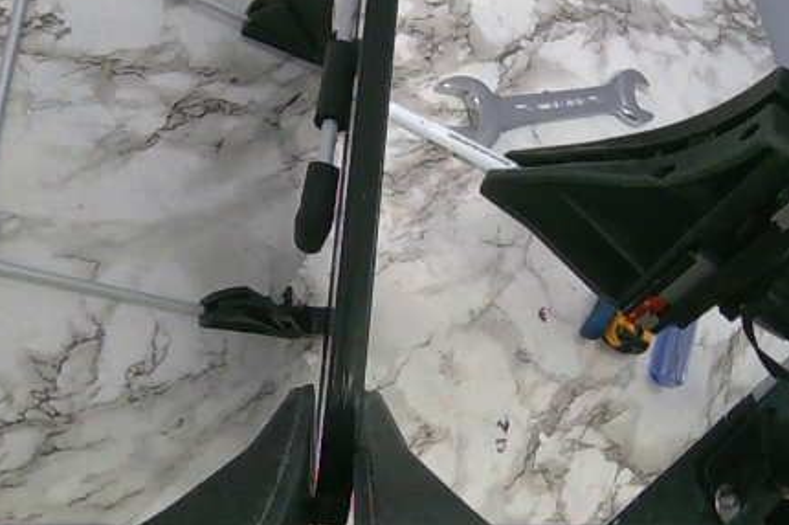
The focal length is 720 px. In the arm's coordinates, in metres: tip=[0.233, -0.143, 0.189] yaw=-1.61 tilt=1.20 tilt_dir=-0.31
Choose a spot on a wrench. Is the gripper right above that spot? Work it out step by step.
Wrench: pixel (494, 114)
Going straight down, the gripper lands at: (106, 448)
Error right in the picture ~ 0.214 m
Error up in the picture ~ 0.211 m
Picture right, in the arm's axes = (cos(yaw), sin(yaw)) = (cos(-1.61), sin(-1.61)) = (-0.039, -0.999)
Picture up, in the arm's axes = (-sin(yaw), cos(yaw)) = (0.999, -0.039)
Move = error right * picture right + error up * picture up = 0.214 * (-0.039, -0.999) + 0.211 * (0.999, -0.039) = (0.202, -0.222) m
Target = tip + move = (0.233, -0.143) + (0.202, -0.222) = (0.435, -0.365) m
Distance to move = sqrt(0.202**2 + (-0.222)**2) = 0.300 m
Lined up (within 0.02 m)? 0.300 >= 0.02, so no
